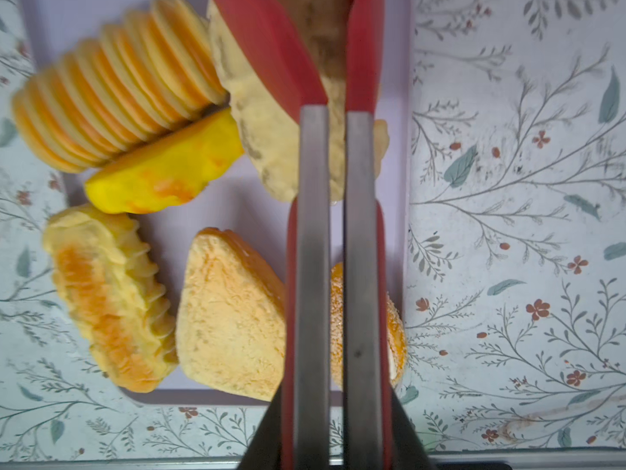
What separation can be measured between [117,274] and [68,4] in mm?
182

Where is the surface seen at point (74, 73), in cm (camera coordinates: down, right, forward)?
(-9.2, -14.3, 18.3)

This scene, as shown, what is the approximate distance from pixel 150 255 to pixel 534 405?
0.371 m

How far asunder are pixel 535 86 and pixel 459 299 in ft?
0.533

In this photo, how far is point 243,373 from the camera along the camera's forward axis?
227mm

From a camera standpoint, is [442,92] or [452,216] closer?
[442,92]

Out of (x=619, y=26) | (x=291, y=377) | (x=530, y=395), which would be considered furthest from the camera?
(x=530, y=395)

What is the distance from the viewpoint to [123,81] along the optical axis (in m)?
0.180

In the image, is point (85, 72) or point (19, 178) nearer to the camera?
point (85, 72)

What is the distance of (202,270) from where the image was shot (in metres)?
0.202

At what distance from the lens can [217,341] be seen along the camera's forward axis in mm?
217

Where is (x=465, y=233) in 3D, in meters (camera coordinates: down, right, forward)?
(-0.002, 0.124, 0.224)

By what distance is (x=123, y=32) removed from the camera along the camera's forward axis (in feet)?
0.577

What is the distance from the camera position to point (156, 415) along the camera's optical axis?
0.314m

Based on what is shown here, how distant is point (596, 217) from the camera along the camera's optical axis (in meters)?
0.207

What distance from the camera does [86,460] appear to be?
345mm

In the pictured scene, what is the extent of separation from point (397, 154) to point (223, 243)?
0.139 meters

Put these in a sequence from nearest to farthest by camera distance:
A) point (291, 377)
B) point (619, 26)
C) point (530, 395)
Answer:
point (291, 377) < point (619, 26) < point (530, 395)

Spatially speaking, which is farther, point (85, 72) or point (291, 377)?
point (85, 72)

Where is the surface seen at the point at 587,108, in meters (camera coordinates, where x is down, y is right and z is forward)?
(-0.086, 0.199, 0.189)

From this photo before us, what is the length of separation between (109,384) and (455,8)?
430 millimetres

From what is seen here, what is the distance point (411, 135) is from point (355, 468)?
0.656 ft

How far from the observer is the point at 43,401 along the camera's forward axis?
0.326 meters
